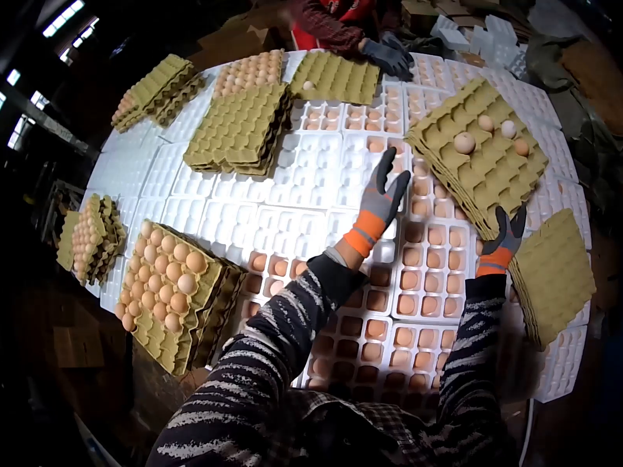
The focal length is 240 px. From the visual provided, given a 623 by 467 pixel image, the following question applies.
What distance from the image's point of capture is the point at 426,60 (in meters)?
0.677

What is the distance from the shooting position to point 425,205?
1.858 feet

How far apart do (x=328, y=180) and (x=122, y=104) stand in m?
1.266

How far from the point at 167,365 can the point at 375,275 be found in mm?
537

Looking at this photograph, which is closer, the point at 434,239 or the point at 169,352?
the point at 169,352

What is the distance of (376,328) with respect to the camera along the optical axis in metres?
0.530

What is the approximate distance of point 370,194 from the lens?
14.88 inches

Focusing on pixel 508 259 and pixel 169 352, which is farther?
pixel 169 352

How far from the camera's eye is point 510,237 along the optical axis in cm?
34.2

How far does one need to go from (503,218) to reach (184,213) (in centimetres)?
85.4

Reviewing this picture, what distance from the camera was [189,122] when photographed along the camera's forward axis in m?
0.820

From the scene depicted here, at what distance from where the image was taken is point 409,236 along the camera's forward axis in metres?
0.549

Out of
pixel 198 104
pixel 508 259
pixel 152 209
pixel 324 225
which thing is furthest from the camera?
pixel 198 104

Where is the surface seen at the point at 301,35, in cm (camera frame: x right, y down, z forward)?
(-4.9, -83.2, 75.2)

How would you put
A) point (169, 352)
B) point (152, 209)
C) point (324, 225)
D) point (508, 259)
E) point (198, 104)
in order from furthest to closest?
1. point (198, 104)
2. point (152, 209)
3. point (324, 225)
4. point (169, 352)
5. point (508, 259)

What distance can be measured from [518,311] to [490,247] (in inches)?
10.29

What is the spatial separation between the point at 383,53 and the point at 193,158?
2.207 feet

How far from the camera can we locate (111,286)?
0.703m

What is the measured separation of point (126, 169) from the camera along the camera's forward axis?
33.36 inches

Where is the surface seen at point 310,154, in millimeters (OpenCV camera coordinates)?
(-4, -243, 710)

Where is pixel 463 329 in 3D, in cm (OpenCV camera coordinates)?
(28.7, 18.3, 36.0)

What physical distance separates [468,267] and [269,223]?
21.77 inches

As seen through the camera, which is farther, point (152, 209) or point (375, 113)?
point (152, 209)
